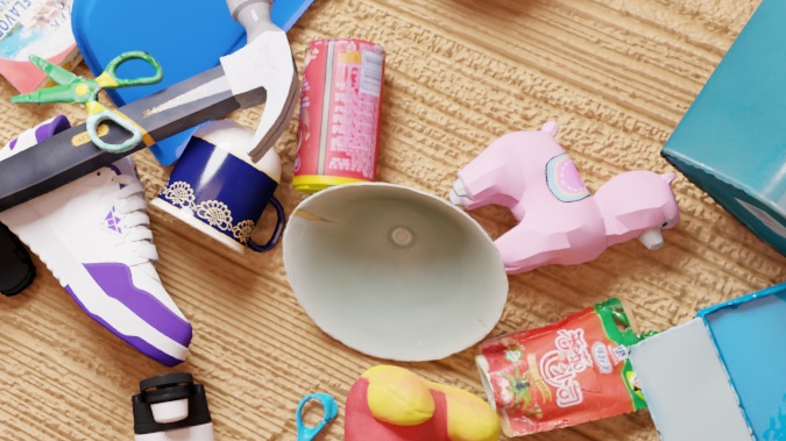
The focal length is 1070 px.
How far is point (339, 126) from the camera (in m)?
0.831
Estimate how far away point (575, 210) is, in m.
0.794
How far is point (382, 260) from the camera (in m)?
0.804
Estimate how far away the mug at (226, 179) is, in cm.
87.2
